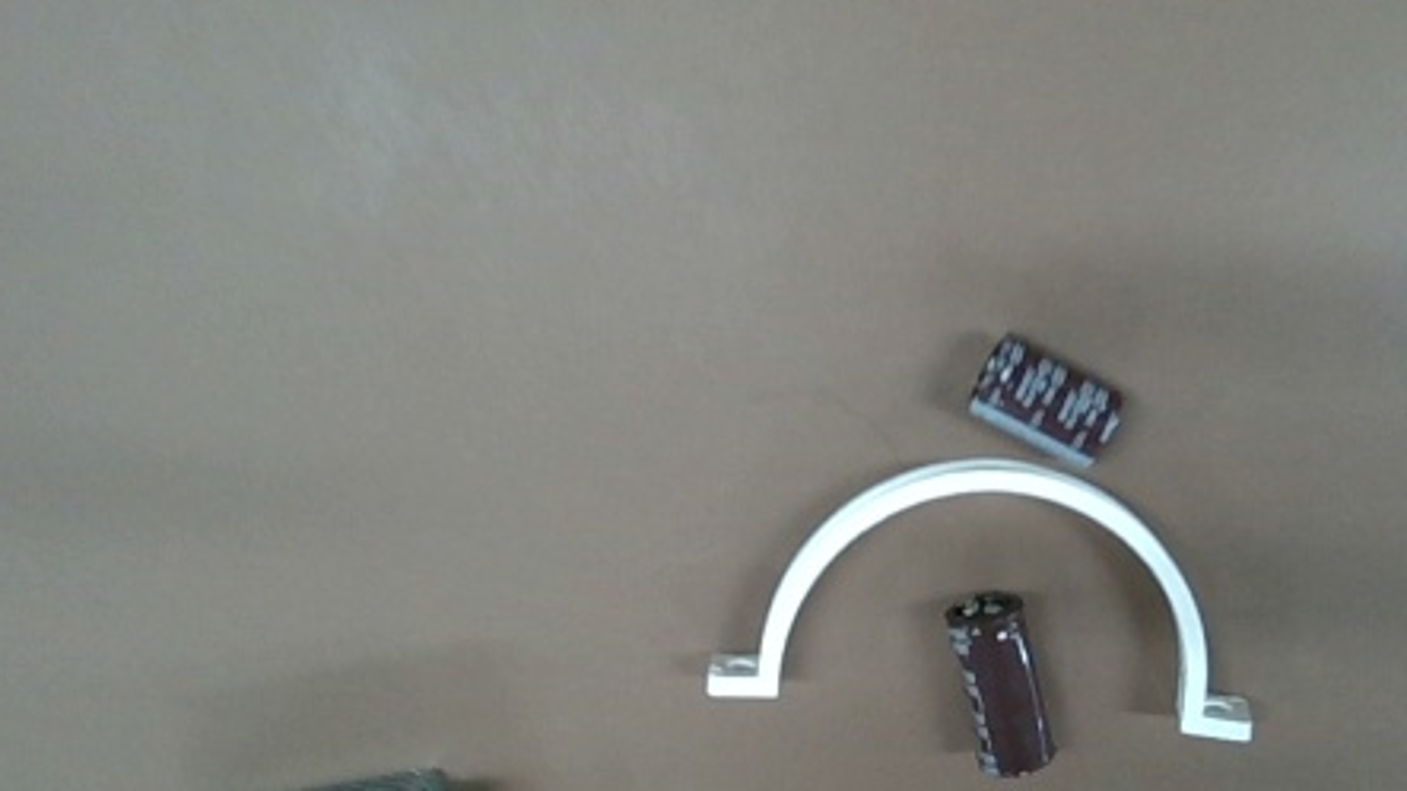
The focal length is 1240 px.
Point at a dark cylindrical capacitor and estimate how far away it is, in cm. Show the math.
Pixel: (1005, 678)
Opposite edges: (980, 596), (1019, 772)
Size in pixels = √((1019 - 980)² + (772 - 596)²) = 180 px
Real size ≈ 6.5 cm
Depth = focal length · real size / size in pixels = 1240 · 6.5 / 180 = 44.8 cm
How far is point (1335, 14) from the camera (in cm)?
41.3
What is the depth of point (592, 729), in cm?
47.3
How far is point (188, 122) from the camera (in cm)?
42.1
